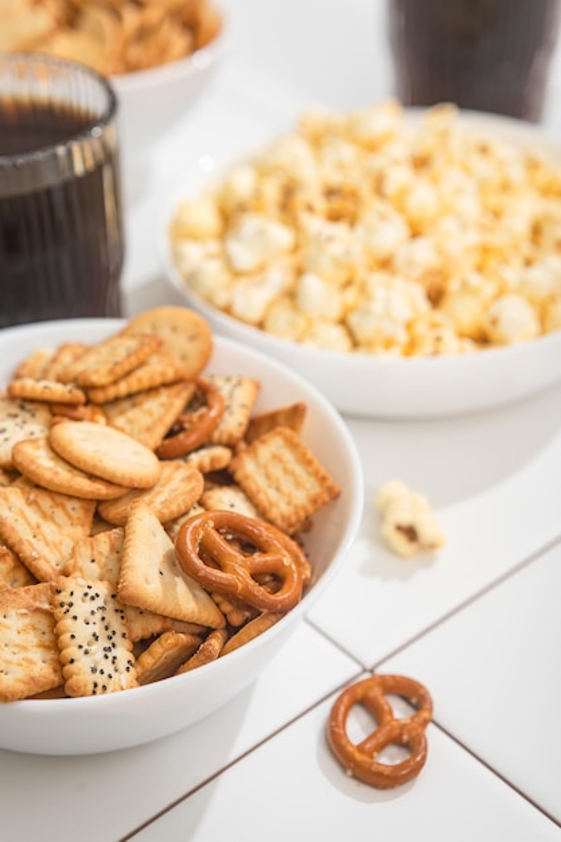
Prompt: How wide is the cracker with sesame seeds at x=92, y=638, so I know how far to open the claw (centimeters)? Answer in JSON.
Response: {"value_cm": 2.4}

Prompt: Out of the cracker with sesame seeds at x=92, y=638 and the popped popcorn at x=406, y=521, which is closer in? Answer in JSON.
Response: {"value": "cracker with sesame seeds"}

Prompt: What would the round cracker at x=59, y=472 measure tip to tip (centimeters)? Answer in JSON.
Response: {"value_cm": 4.2}

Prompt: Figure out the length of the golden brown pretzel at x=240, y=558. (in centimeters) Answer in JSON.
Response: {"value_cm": 4.8}

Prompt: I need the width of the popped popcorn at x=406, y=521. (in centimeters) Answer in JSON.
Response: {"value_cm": 2.4}

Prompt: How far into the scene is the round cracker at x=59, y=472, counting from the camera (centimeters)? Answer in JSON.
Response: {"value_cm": 58.0}

